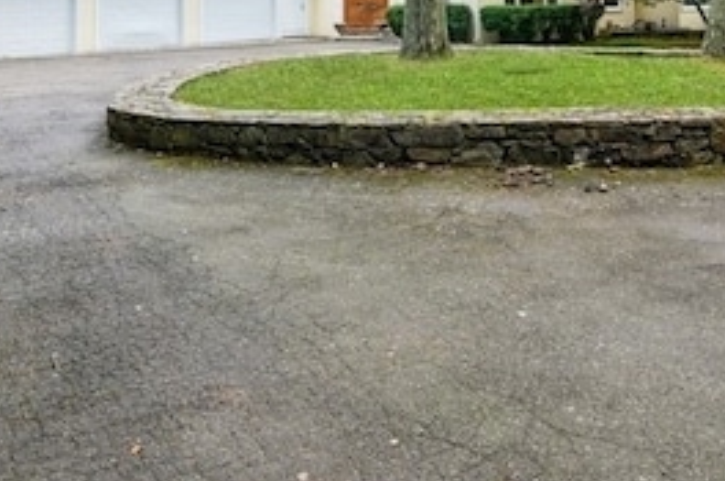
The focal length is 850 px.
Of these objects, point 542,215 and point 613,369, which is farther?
point 542,215

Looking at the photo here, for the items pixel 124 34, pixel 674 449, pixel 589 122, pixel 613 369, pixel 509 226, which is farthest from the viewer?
pixel 124 34

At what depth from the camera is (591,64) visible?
381 inches

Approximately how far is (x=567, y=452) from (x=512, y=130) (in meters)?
4.15

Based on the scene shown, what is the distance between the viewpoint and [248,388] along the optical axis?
10.6 ft

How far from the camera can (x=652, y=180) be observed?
20.6 ft

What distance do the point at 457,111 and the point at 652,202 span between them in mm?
1968

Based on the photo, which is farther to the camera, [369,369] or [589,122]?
[589,122]

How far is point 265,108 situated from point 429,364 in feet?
15.4

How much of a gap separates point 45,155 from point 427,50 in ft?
16.3

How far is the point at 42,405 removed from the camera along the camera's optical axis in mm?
3170

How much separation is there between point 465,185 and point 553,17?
17.4 m

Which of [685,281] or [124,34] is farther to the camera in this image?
[124,34]

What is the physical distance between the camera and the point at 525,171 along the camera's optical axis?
6.47 m

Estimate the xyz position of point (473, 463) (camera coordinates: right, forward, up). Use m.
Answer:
(0.35, 2.71, -0.66)

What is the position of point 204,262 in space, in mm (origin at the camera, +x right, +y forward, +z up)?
(-838, 4688, -95)

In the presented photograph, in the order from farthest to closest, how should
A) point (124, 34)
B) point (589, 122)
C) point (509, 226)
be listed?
point (124, 34) → point (589, 122) → point (509, 226)

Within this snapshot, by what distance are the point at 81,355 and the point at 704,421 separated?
93.2 inches

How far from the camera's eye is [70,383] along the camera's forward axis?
10.9ft

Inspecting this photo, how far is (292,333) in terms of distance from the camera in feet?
12.2

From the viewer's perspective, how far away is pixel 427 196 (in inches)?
234

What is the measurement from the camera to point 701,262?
4526mm

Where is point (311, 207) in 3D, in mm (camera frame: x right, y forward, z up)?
(-329, 5734, 242)
